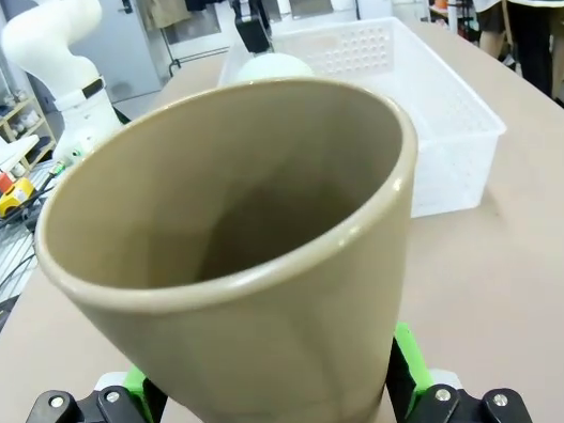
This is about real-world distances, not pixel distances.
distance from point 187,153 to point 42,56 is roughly 68 centimeters
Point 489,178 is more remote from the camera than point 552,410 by 15 centimeters.
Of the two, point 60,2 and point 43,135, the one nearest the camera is point 60,2.
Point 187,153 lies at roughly 11 centimeters from the camera.
